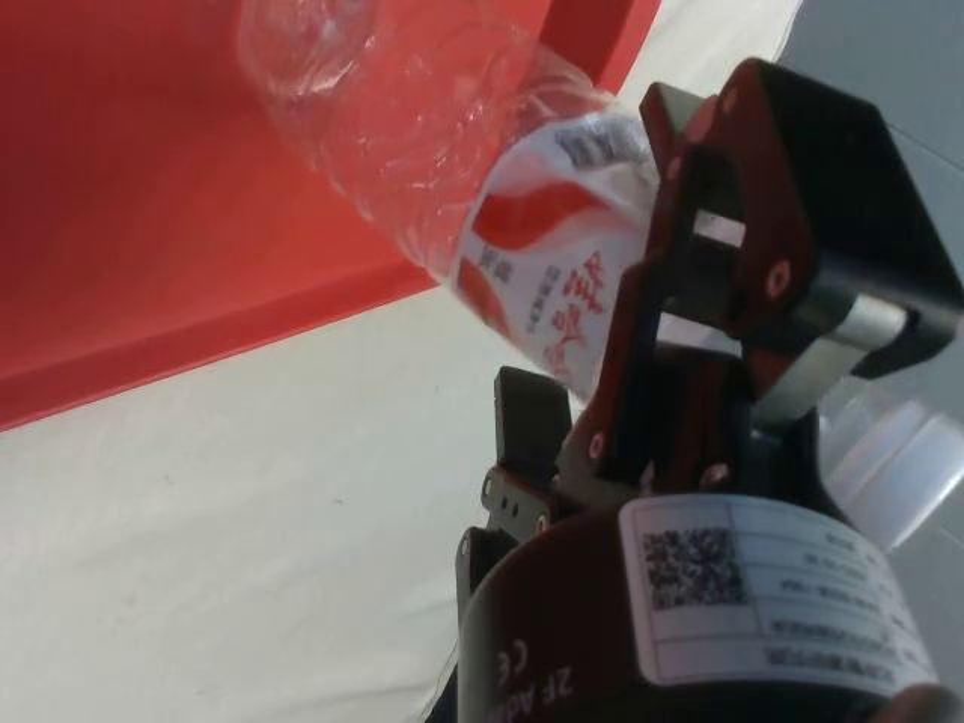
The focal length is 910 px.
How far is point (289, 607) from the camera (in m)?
0.59
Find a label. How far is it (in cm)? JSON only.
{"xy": [558, 226], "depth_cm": 21.3}
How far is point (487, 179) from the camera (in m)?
0.22
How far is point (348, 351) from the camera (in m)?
0.44
